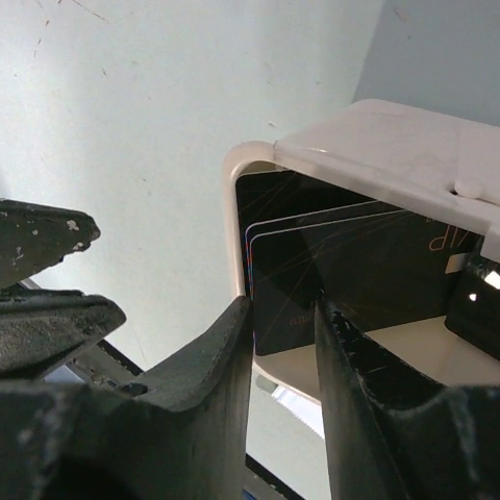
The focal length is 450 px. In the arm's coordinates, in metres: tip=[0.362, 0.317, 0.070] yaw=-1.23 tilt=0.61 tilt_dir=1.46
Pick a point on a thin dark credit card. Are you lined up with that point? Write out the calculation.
Thin dark credit card: at (381, 259)
Spot straight below the gripper: (284, 303)
Offset right in the image ≈ 0.024 m
Offset up in the image ≈ 0.014 m
Image right, in the arm's axes = (cos(yaw), sin(yaw)) = (cos(-1.23), sin(-1.23)) = (0.334, -0.942)
Image up, in the arm's axes = (-sin(yaw), cos(yaw)) = (0.942, 0.334)
Move = offset right · image right + offset up · image up = 0.024 · (0.334, -0.942) + 0.014 · (0.942, 0.334) = (0.021, -0.018) m
New position = tip + move = (0.362, 0.317) + (0.021, -0.018) = (0.383, 0.299) m
Length of the move = √(0.021² + (-0.018)²) = 0.028 m
Lined up (within 0.02 m)? 0.028 ≥ 0.02, so no
